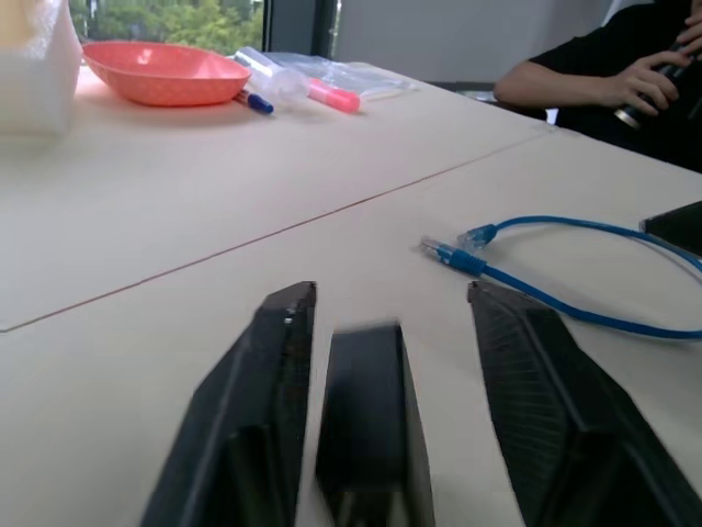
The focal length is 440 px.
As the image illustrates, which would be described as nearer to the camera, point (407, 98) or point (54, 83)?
point (54, 83)

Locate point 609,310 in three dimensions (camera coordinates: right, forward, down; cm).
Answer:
(12.7, 20.9, 2.1)

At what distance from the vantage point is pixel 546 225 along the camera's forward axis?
28.2 cm

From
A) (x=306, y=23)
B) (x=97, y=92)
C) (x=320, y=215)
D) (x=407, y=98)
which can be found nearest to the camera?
(x=320, y=215)

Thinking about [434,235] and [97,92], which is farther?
[97,92]

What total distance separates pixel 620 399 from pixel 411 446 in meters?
0.036

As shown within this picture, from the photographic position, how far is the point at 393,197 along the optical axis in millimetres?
278

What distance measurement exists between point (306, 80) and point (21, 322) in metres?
0.388

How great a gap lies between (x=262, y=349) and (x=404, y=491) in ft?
0.115

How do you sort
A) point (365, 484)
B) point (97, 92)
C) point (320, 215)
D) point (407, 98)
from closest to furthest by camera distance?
point (365, 484) < point (320, 215) < point (97, 92) < point (407, 98)

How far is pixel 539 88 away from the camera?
0.877 meters

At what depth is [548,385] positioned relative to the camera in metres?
0.063

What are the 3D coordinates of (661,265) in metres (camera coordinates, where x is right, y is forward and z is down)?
(0.192, 0.261, -0.002)

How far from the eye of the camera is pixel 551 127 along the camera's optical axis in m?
0.537

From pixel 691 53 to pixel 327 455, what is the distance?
896 mm

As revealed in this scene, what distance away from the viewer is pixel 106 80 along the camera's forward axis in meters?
0.349

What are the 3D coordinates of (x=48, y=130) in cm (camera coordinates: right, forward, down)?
(-19.0, 27.0, -8.7)

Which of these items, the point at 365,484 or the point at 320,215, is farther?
the point at 320,215

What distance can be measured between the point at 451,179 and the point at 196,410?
29.3 centimetres

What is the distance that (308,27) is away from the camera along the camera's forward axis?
77.8 centimetres

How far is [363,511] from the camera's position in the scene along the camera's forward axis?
8.0 cm

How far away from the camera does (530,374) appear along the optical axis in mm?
68

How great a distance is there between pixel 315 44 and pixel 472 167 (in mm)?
566
